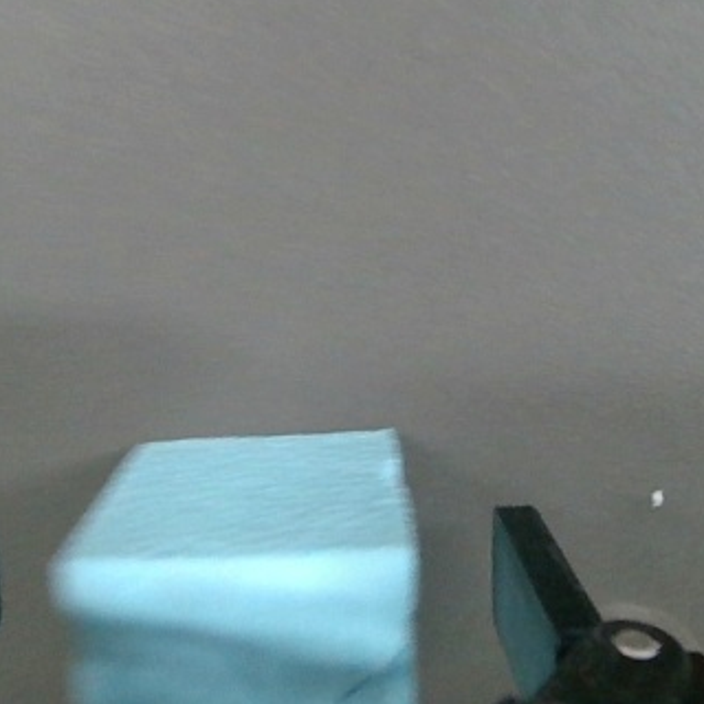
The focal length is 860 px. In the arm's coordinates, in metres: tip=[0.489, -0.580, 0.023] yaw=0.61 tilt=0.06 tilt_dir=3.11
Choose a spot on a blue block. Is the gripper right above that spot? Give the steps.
Blue block: at (243, 641)
Going straight down, the gripper lands at: (248, 565)
Error right in the image ~ 0.002 m
Error up in the image ~ 0.000 m
Image right, in the arm's axes = (cos(yaw), sin(yaw)) = (cos(0.61), sin(0.61)) = (0.820, 0.573)
Image up, in the arm's axes = (-sin(yaw), cos(yaw)) = (-0.573, 0.820)
Move = error right * image right + error up * image up = 0.002 * (0.820, 0.573) + 0.000 * (-0.573, 0.820) = (0.002, 0.001) m
Goal = tip + move = (0.489, -0.580) + (0.002, 0.001) = (0.491, -0.579) m
Distance to move = sqrt(0.002**2 + 0.001**2) = 0.002 m
Lined up (within 0.02 m)? 0.002 < 0.02, so yes
